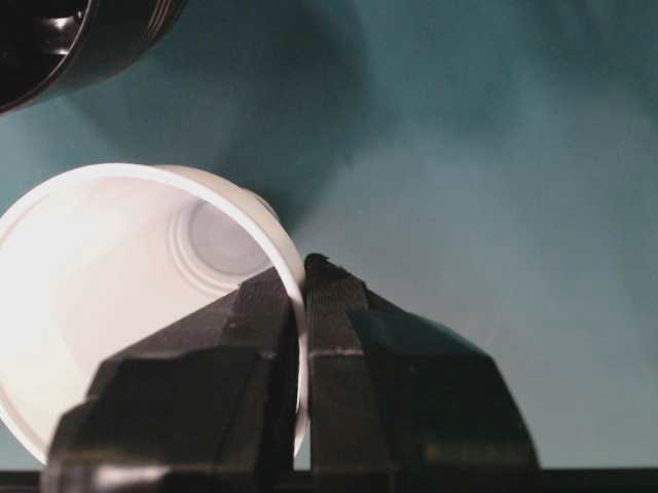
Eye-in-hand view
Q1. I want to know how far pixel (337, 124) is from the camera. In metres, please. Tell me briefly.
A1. It's 0.189 meters away.

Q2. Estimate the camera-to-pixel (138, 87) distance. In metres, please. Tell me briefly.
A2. 0.189 meters.

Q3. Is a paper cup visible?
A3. yes

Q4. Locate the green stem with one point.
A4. I don't see any green stem in this image.

